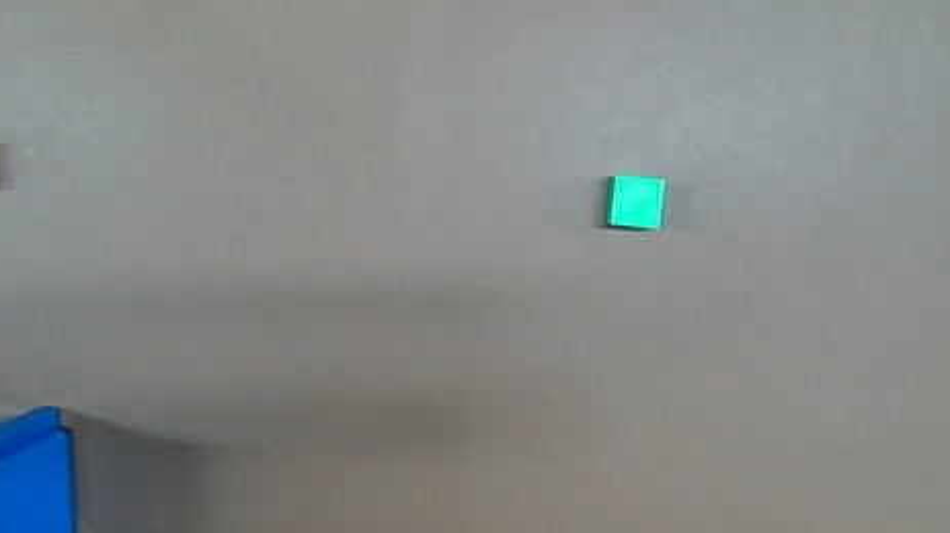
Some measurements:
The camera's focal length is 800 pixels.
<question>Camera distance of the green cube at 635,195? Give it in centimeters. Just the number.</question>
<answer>56.7</answer>
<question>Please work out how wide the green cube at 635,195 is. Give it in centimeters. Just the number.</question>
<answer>3.6</answer>
